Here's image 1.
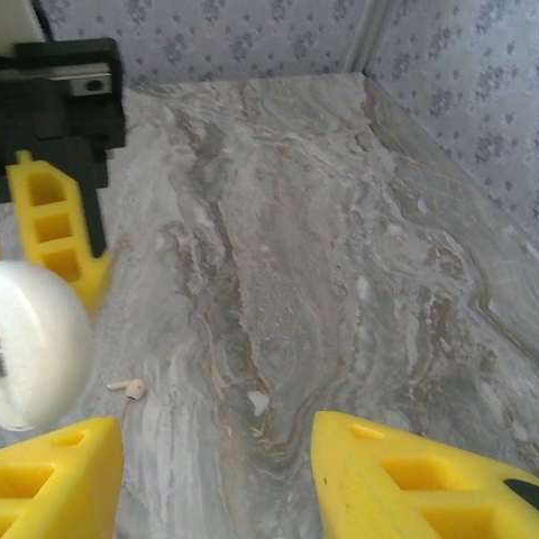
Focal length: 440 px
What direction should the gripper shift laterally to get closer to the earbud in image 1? left
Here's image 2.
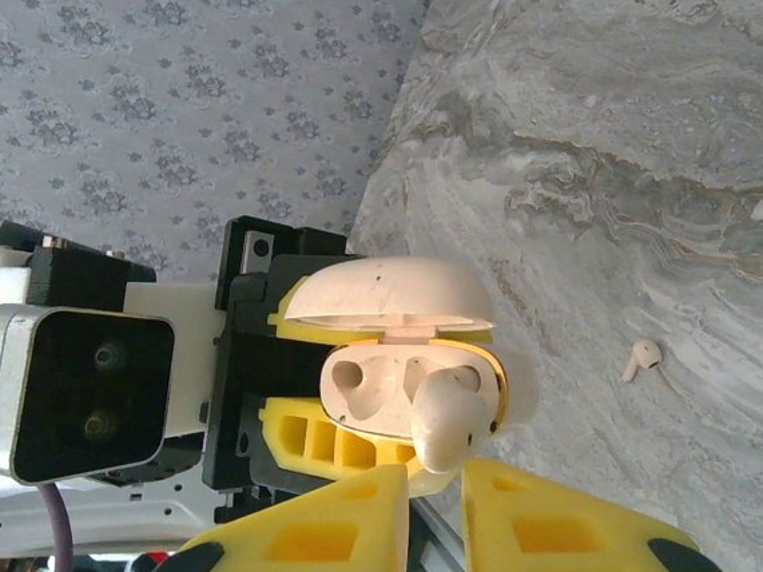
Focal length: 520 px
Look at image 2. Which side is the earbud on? right
